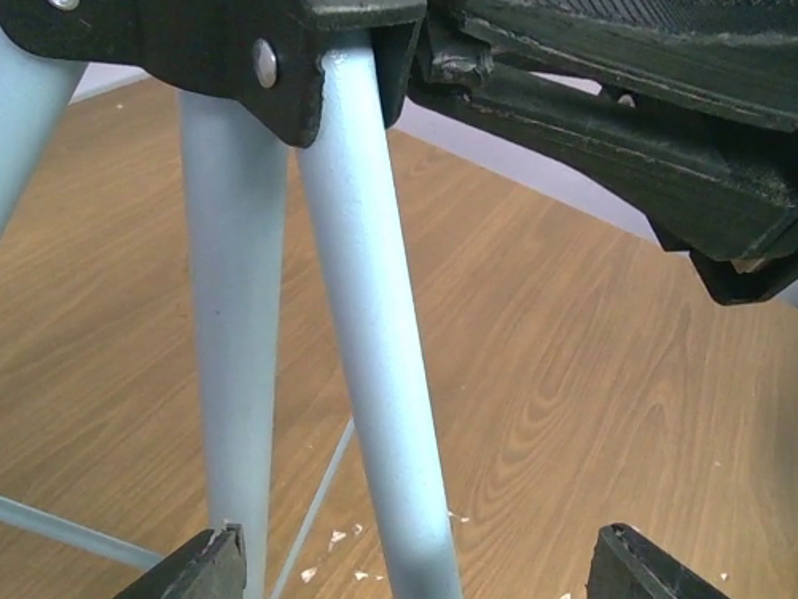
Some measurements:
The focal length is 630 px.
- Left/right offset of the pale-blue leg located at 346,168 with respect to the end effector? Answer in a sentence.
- The off-center distance of the pale-blue leg located at 346,168 from the gripper centerline is 9 millimeters to the left.
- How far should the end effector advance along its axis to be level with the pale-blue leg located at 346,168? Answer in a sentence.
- Along the tool axis, the pale-blue leg located at 346,168 sits beyond the tool tip by 15 millimeters.
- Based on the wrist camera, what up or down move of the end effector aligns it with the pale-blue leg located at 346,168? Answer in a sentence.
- Seen from the wrist camera, the pale-blue leg located at 346,168 sits off the gripper axis vertically, at 57 millimeters up.
